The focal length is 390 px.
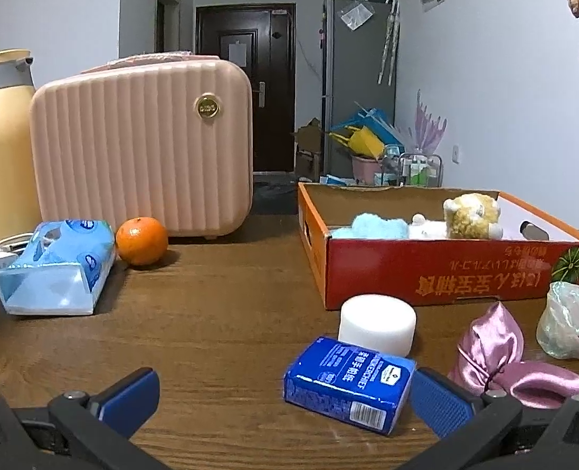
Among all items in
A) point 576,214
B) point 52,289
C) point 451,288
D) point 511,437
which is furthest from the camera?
point 576,214

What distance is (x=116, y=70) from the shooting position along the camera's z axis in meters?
0.441

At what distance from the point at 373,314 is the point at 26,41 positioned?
3.182 m

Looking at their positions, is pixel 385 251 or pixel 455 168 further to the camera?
pixel 455 168

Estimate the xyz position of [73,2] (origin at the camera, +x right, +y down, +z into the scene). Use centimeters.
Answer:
(-151.5, -170.8, 215.6)

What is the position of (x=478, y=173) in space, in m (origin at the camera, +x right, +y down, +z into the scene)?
(0.845, -0.292, 1.617)

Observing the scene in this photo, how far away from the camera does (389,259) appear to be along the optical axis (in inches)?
13.46

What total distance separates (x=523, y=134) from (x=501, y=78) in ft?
0.962

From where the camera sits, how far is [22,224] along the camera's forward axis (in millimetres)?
509

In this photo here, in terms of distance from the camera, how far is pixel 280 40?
4384 millimetres

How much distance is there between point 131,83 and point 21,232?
292mm

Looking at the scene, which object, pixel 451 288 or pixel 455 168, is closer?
pixel 451 288

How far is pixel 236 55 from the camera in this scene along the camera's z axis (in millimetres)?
4437

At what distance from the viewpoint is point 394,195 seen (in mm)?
559

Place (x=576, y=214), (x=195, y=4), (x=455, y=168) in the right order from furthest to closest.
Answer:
(x=195, y=4)
(x=455, y=168)
(x=576, y=214)

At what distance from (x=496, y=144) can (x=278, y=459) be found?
5.258 feet

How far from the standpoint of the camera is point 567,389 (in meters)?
0.172

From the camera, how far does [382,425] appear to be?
211mm

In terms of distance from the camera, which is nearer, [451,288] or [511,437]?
[511,437]

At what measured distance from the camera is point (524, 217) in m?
0.504

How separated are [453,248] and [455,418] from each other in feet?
0.872

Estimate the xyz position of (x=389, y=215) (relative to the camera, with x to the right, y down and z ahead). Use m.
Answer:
(0.146, -0.030, 0.569)

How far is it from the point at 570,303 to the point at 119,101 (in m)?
0.530
